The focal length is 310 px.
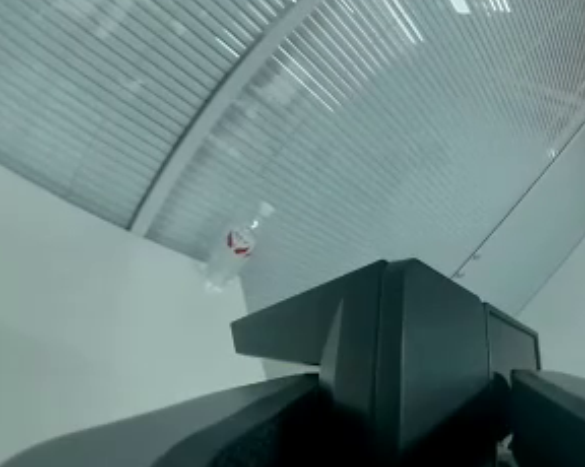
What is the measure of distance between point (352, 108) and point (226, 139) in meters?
0.29

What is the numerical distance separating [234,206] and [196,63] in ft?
1.07

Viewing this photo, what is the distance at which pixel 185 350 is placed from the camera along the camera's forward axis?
560mm

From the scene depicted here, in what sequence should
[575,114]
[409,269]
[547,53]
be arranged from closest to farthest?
[409,269] < [547,53] < [575,114]

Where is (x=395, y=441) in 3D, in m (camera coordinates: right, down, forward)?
(0.026, 0.062, 0.077)

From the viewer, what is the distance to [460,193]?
0.93 metres

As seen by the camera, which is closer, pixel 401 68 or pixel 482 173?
pixel 401 68

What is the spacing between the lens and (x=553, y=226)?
124.7 centimetres

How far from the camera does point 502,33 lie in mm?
633

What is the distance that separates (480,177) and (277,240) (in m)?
0.71

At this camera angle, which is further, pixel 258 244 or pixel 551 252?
pixel 551 252

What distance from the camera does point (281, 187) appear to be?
30.43 inches

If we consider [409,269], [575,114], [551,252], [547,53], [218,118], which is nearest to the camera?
[409,269]

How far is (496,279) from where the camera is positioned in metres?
1.30

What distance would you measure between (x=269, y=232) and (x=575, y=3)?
127.7 centimetres

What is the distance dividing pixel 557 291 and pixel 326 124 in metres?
1.98

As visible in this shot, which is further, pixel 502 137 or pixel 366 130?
pixel 502 137

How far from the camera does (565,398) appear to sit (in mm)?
60

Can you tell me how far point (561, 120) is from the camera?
857mm

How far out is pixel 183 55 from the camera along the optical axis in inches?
22.35

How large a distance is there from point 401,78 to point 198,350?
2.431ft

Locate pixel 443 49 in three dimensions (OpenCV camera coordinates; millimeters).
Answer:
(353, -483, 645)

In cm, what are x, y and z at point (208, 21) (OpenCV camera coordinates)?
(-18.4, -39.0, 54.0)
